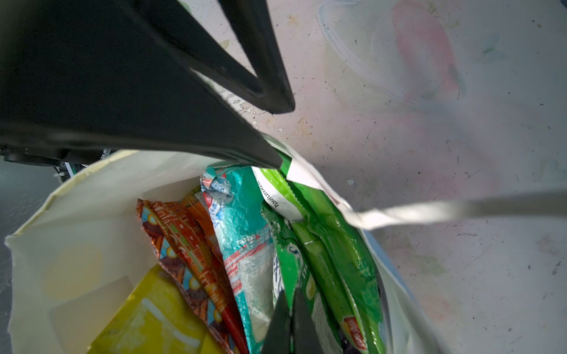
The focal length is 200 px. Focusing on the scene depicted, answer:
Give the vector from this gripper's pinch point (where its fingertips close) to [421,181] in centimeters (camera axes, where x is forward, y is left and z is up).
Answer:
(22.2, -21.4, 5.3)

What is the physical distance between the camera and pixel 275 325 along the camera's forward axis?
0.07 m

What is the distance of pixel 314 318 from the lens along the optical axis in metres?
0.12

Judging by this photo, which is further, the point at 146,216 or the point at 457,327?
the point at 457,327

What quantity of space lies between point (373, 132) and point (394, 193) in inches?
3.93

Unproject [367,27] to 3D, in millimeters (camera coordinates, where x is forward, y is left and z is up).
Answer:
(341, -140, 249)

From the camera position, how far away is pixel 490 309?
0.969 feet

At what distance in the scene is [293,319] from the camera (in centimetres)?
7.7

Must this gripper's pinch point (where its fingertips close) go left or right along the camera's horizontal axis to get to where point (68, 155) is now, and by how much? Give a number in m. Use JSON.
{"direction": "left", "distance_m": 0.382}

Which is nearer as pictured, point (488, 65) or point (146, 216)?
point (146, 216)

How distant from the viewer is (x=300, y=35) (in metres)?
0.35

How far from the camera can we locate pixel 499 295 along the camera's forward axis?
29.5 cm

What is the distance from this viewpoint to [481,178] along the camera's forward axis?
1.008ft

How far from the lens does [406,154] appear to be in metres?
0.32

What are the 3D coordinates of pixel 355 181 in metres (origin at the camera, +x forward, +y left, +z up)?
(0.328, -0.115, 0.003)

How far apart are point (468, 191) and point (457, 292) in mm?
145

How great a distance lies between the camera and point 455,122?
31.7 cm

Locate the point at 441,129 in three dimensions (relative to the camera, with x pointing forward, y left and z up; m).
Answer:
(0.318, -0.249, 0.080)

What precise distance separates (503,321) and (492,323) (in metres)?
0.01

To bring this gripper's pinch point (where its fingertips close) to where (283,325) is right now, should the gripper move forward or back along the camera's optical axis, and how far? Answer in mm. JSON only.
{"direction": "back", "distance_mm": 24}

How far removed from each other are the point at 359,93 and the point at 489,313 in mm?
370

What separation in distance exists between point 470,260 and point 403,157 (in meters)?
0.17

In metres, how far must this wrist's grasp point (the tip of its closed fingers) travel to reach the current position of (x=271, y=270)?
0.03

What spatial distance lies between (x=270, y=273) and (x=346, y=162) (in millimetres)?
249

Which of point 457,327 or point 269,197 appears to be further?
point 457,327
